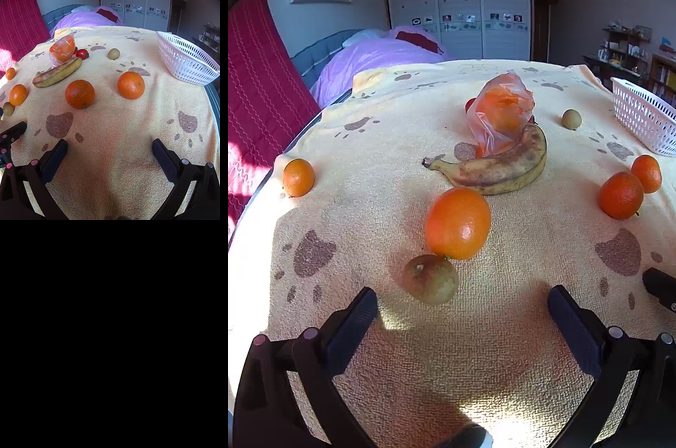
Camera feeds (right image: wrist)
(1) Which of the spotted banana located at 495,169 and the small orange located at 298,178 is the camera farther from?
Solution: small orange
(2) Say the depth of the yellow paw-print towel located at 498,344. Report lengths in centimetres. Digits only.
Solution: 9.3
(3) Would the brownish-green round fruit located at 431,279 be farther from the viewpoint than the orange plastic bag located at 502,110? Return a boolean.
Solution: false
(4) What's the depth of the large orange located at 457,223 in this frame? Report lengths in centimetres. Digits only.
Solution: 10.4
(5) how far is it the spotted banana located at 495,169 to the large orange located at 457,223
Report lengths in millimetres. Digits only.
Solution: 63
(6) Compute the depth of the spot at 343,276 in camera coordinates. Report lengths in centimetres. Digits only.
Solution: 12.3
